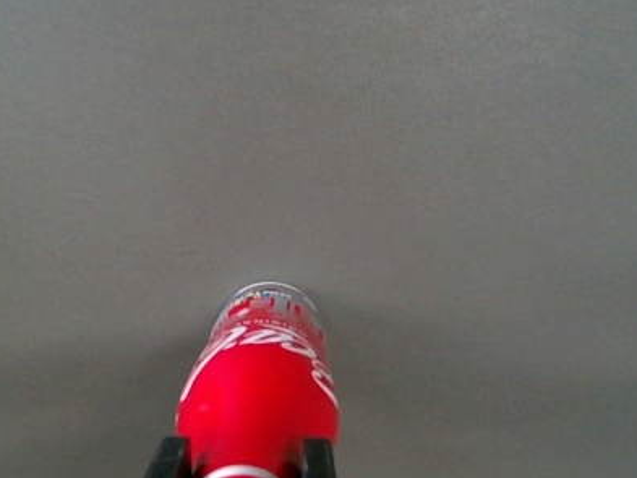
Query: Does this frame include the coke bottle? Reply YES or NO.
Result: YES
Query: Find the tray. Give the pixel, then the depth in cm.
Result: tray not visible
